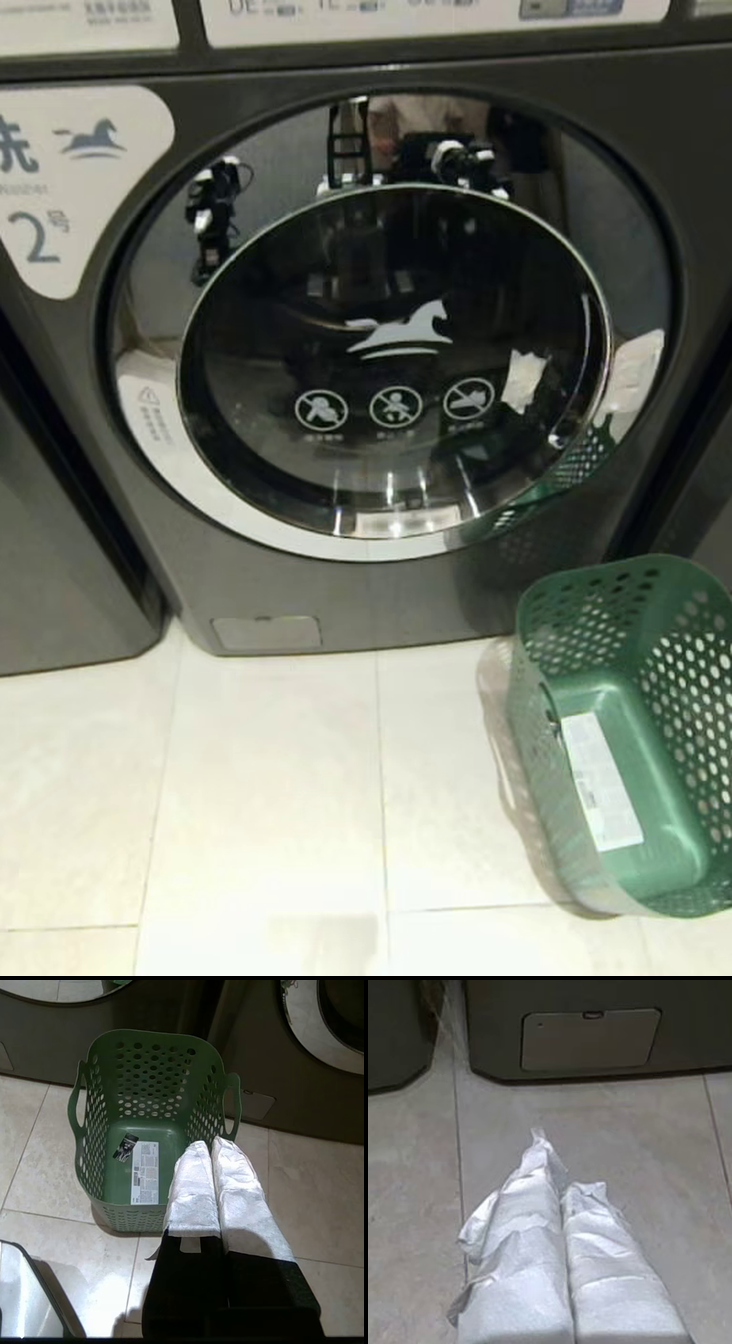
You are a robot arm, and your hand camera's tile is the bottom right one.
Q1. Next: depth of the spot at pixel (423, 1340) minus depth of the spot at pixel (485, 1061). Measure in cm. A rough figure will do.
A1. -14 centimetres

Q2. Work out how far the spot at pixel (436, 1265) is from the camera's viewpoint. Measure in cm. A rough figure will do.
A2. 89 centimetres

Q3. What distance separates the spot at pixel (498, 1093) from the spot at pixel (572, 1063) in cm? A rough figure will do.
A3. 11 centimetres

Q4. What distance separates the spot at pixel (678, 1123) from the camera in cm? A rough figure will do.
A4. 101 centimetres

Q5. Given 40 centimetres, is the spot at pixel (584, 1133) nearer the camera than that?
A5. no

